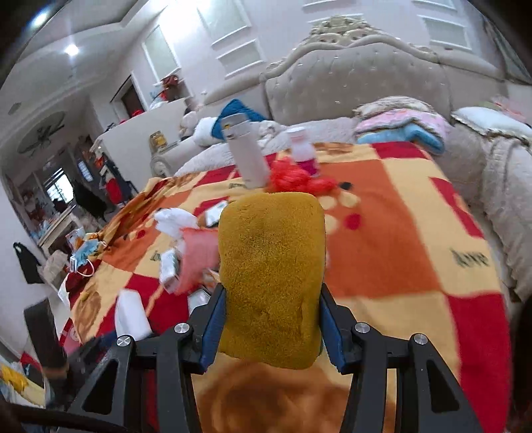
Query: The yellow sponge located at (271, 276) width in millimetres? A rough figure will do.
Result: 58
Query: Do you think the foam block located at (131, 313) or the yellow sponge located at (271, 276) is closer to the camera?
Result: yellow sponge
